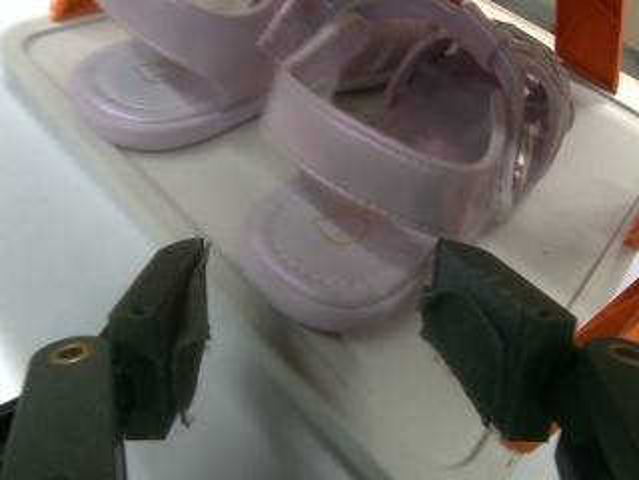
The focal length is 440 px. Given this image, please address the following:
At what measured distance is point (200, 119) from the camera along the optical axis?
15.3 centimetres

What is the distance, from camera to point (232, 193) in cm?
15.4

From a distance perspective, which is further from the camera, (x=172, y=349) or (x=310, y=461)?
(x=310, y=461)

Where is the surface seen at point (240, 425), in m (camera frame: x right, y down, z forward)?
(-0.022, 0.051, 0.118)

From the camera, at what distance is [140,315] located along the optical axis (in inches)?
2.57

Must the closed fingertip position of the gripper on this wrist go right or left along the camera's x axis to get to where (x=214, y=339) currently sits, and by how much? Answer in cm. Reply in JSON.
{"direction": "left", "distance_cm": 3.0}

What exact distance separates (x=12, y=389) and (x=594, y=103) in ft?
1.000

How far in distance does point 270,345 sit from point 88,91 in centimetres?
10.8

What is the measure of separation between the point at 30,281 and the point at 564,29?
0.303m

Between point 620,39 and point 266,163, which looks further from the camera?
point 620,39

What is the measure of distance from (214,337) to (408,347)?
0.059 metres

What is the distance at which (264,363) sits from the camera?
0.129m

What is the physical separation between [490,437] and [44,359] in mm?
114

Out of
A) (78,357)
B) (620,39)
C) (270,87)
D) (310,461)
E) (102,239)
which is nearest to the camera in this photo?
(78,357)

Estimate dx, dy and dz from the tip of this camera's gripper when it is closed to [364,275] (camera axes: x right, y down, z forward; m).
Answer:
(0.015, 0.004, 0.016)

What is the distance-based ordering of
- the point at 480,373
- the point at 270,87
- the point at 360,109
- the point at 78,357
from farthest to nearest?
the point at 360,109 > the point at 270,87 > the point at 480,373 > the point at 78,357

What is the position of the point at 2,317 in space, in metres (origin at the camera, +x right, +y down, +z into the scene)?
(-0.091, 0.022, 0.116)

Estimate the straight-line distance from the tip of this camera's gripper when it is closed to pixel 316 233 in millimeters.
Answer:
22

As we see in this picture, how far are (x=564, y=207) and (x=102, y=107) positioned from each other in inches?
7.45

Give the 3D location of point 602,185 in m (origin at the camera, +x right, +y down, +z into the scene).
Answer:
(0.130, -0.025, 0.213)

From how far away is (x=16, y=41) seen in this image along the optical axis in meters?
0.169

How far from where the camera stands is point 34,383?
0.054 metres

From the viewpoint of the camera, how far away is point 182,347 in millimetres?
74

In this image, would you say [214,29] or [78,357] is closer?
[78,357]

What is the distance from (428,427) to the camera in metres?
0.123

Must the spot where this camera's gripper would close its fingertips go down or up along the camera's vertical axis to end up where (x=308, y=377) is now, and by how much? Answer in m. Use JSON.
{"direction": "down", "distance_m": 0.032}

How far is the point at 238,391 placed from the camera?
12.3cm
